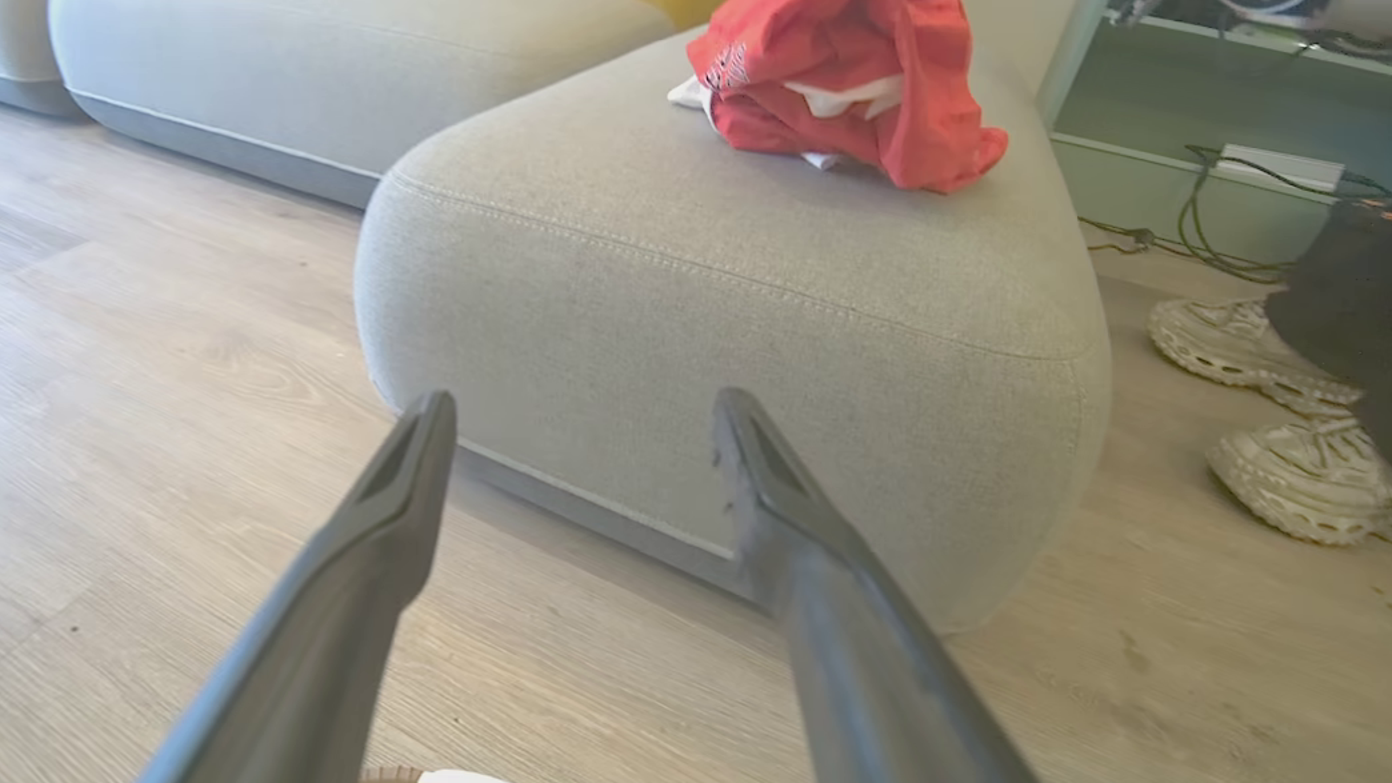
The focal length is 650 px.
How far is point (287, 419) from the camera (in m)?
0.771
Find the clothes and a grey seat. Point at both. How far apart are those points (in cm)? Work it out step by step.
Clothes: pixel (843, 58), depth ≈ 44.7 cm
Grey seat: pixel (690, 271), depth ≈ 44.5 cm
Gap in the image plane ≈ 18.2 cm
Depth gap = 44.7 - 44.5 = 0.2 cm
Straight-line distance = √(gap in the image plane² + depth gap²) = √(18.2² + 0.2²) = 18.2 cm
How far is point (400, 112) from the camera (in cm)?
98.1
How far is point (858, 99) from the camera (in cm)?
45.9
